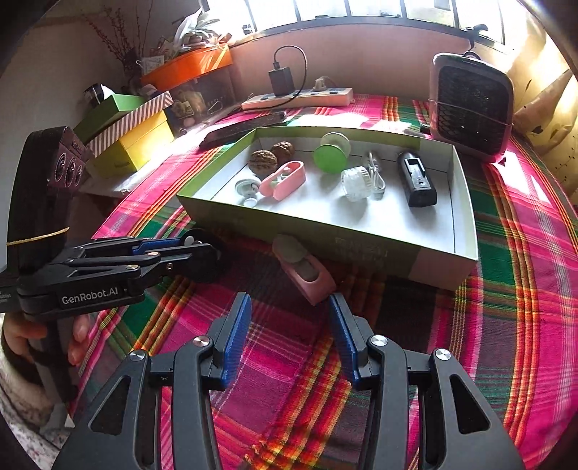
Prompt: Which is closer to the camera if you compare the spot at (435, 174) and the shallow open box @ (365, 250)?
Response: shallow open box @ (365, 250)

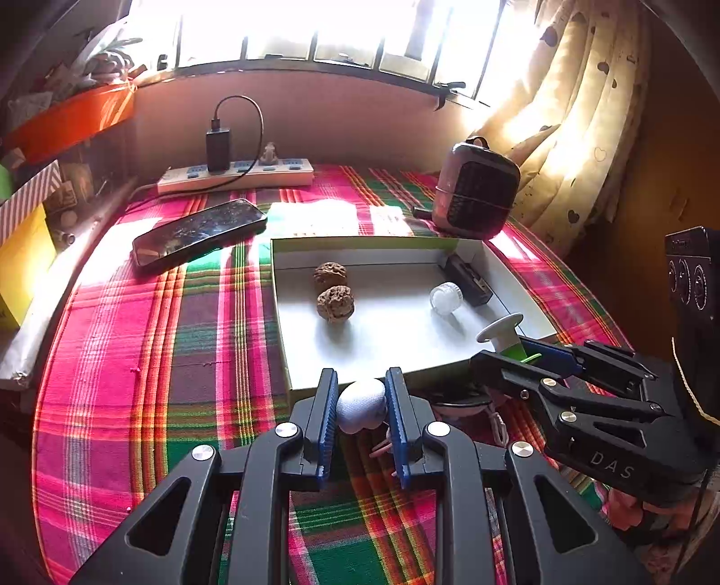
Prompt: Which is closer to the camera if you compare the spot at (449, 186) and the plaid-clothed counter @ (158, 360)?
Response: plaid-clothed counter @ (158, 360)

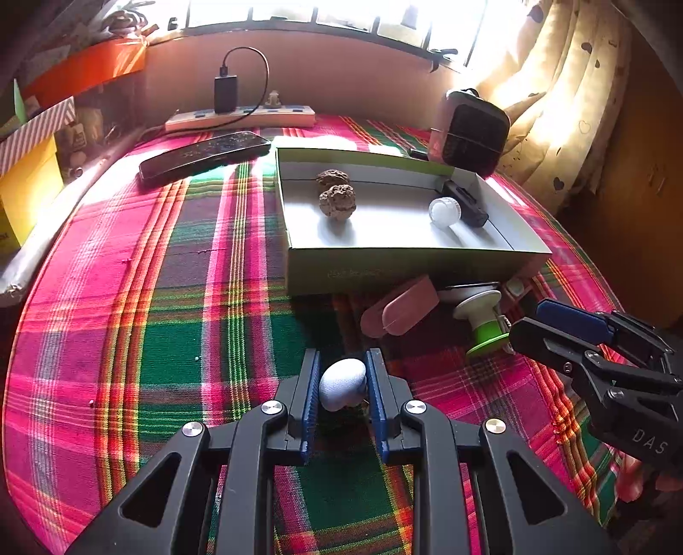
Prompt: Which is closer to the camera if you compare the white power strip @ (239, 120) and the pink case @ (401, 312)?
Response: pink case

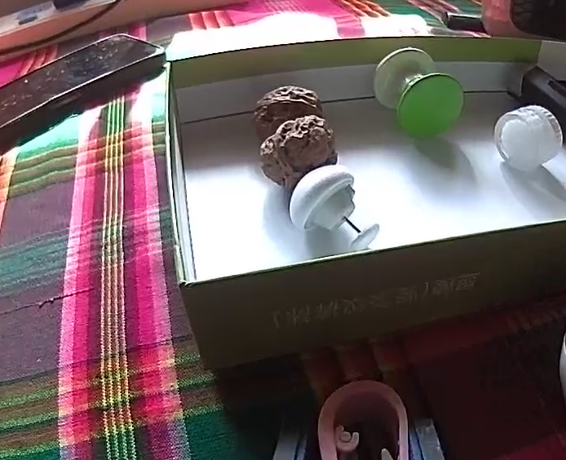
Prompt: Which is closer to the camera if you compare the green box @ (437, 292) and the spot at (513, 117)?
Response: green box @ (437, 292)

